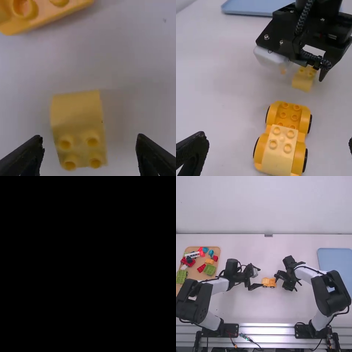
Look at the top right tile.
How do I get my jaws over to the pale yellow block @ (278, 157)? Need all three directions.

right: 1mm, down: 61mm, forward: 35mm

